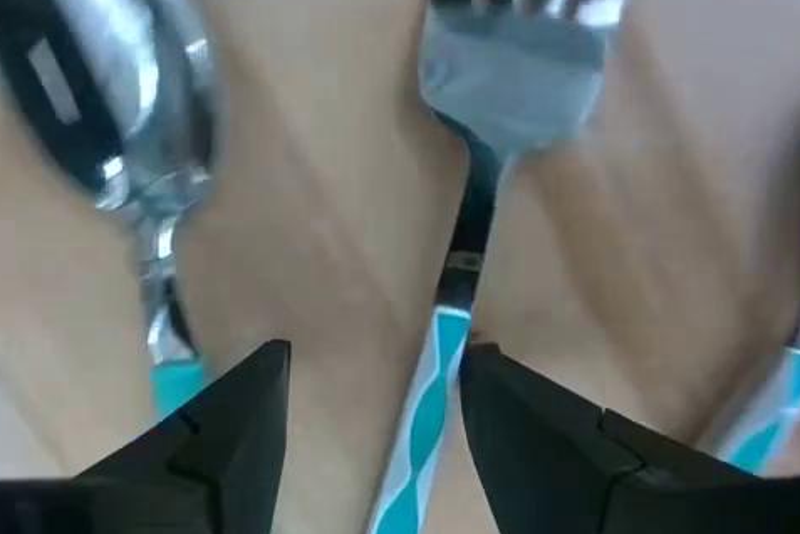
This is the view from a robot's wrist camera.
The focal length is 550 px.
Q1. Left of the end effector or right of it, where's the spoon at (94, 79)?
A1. Left, judging by the image.

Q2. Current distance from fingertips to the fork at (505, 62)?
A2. The fingertips are 6.0 centimeters from the fork at (505, 62).

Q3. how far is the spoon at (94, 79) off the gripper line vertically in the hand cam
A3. Approximately 5.5 centimeters up.

